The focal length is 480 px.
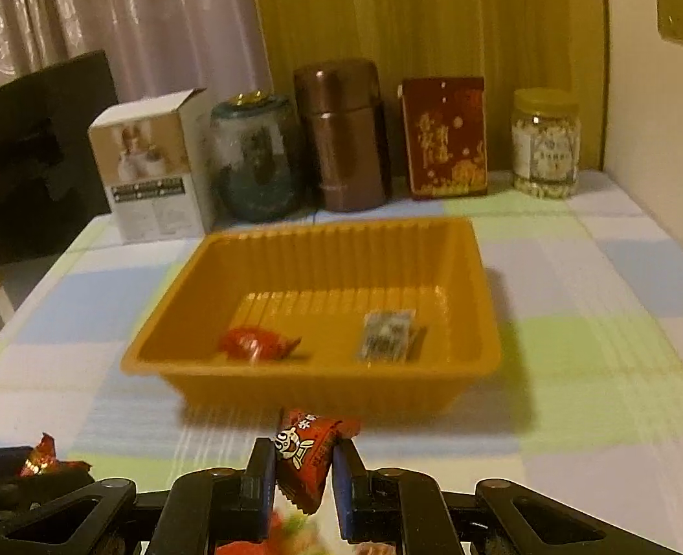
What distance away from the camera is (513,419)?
33.0cm

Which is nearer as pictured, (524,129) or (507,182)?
(524,129)

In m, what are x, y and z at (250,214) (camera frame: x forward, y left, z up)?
(0.642, 0.120, 0.086)

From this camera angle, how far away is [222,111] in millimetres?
594

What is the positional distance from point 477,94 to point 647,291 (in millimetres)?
309

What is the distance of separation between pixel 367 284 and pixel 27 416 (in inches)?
14.16

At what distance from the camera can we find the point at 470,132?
1.952ft

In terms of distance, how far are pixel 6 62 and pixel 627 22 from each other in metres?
1.808

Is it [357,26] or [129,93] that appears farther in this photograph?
[129,93]

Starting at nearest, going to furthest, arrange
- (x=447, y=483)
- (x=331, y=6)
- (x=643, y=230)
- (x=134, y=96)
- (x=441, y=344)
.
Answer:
(x=447, y=483) < (x=441, y=344) < (x=643, y=230) < (x=331, y=6) < (x=134, y=96)

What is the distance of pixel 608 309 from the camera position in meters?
0.420

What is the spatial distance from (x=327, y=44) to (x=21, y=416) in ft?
1.940

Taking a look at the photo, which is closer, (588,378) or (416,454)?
(416,454)

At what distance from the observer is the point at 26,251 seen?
34.54 inches

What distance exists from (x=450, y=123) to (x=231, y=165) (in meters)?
0.284

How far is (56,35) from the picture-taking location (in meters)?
1.280

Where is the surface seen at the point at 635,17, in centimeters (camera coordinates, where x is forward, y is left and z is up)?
(50.3, -40.3, 36.6)

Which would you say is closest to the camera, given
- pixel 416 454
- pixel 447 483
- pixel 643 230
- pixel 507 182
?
pixel 447 483

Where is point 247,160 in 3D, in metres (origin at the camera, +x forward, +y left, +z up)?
(0.597, 0.116, 0.150)

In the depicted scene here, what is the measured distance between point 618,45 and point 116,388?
78.1cm

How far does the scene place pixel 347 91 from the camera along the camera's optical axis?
571 mm

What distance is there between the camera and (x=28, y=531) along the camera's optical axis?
0.198 feet

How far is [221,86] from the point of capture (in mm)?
1443
